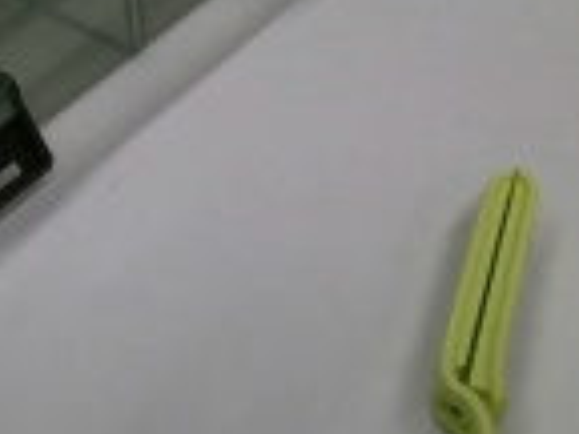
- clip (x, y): (484, 323)
